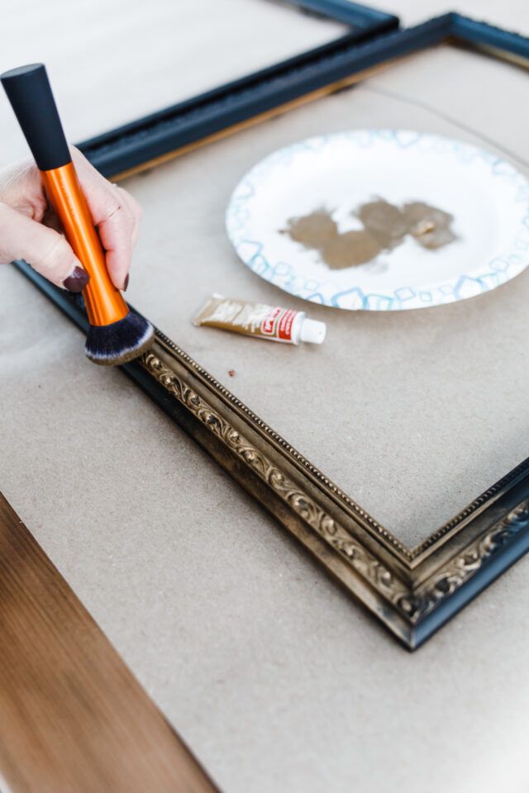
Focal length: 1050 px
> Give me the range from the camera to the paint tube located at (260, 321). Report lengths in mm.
It's 649mm away.
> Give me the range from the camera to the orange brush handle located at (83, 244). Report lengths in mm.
It's 592mm away.
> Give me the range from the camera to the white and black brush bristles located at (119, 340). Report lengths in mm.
It's 619mm away.
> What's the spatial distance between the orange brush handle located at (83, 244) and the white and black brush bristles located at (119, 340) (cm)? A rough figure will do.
Approximately 6cm.
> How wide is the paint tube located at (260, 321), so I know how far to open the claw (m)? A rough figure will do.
My estimate is 0.02m.
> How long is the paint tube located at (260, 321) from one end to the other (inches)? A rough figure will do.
Probably 3in.
